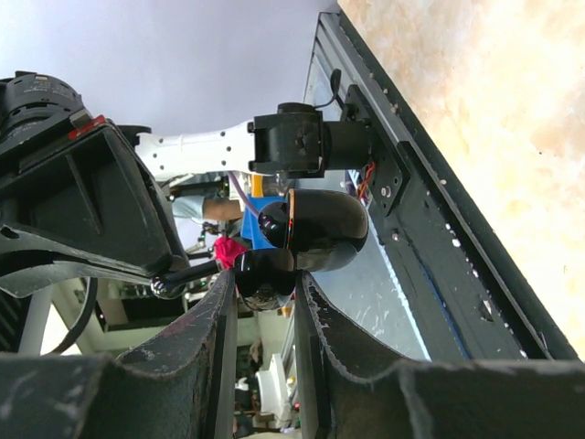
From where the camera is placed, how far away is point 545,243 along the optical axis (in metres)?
0.274

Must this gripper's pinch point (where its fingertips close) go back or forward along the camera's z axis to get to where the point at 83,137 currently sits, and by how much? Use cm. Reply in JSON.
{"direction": "forward", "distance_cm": 3.8}

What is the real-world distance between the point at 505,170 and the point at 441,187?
8.8 cm

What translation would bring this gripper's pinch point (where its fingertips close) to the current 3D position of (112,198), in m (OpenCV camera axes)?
(-0.074, -0.031, 0.030)

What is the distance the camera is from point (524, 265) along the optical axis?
0.963 feet

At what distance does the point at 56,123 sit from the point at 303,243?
0.141 meters

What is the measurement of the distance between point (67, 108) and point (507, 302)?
13.83 inches

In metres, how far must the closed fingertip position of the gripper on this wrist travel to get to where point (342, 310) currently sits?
0.534

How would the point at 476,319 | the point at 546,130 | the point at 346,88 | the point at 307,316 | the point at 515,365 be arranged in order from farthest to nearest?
the point at 346,88 > the point at 476,319 > the point at 546,130 > the point at 307,316 > the point at 515,365

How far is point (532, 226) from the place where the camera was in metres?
0.285

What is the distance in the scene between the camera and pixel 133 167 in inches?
7.34

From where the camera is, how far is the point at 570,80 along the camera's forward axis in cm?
24.9

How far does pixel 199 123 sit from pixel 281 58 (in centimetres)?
21.1

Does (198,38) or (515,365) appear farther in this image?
(198,38)

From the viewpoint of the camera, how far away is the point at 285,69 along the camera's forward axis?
757 millimetres

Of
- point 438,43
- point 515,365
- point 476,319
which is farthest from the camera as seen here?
point 438,43

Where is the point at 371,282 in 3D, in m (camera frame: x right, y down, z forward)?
(0.107, 0.085, 0.542)

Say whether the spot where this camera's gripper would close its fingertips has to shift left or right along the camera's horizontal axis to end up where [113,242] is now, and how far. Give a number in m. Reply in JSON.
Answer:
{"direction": "left", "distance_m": 0.067}

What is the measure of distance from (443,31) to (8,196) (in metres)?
0.367

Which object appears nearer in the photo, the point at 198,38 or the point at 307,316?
the point at 307,316

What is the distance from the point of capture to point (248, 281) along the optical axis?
13.0cm

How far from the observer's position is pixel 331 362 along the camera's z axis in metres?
0.067

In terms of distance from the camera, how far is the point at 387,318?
0.503 metres

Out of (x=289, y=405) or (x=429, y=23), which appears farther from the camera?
(x=289, y=405)

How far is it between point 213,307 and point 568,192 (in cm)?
25.2

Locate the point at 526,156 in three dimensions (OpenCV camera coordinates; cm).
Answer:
(16.6, -4.5, 28.6)

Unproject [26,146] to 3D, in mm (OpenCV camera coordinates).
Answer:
(-131, -36, 188)
